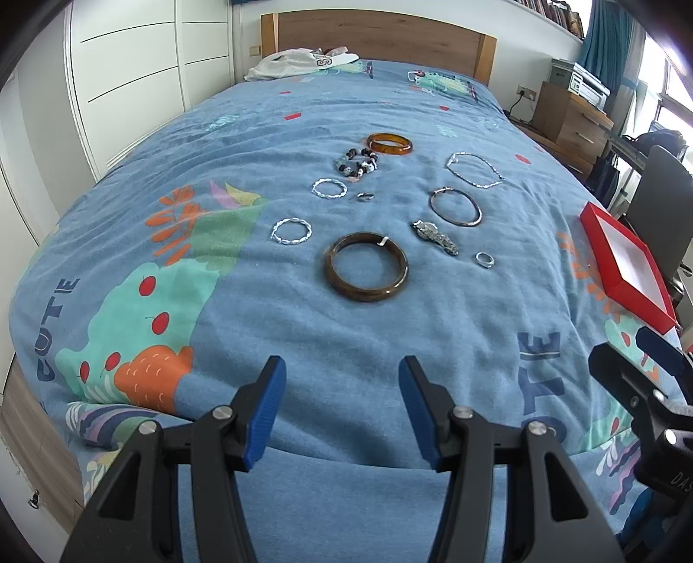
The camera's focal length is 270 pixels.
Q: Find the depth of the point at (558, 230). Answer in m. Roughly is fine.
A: 0.29 meters
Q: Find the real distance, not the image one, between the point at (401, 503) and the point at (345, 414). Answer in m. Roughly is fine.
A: 0.07 meters
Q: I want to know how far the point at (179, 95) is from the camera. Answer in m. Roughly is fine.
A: 0.94 meters
